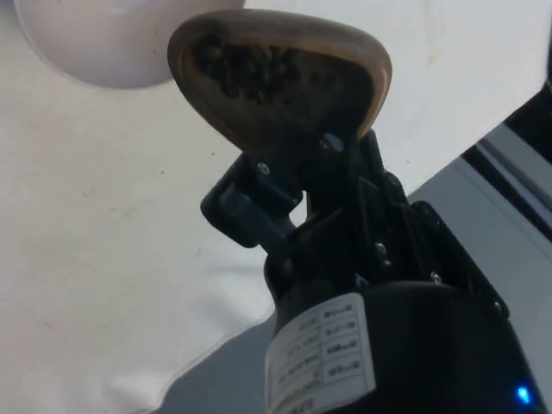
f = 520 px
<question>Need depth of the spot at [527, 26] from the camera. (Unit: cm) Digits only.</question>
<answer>59.1</answer>
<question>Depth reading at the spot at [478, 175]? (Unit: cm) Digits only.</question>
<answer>112.3</answer>
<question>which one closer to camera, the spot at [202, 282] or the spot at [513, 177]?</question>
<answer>spot at [202, 282]</answer>
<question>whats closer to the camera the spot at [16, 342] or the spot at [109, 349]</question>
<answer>spot at [16, 342]</answer>
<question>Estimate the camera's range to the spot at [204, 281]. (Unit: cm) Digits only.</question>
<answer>61.8</answer>
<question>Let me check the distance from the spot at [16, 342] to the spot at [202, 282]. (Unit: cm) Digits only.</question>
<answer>20.0</answer>
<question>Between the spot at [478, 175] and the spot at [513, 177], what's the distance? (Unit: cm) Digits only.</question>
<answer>7.1</answer>
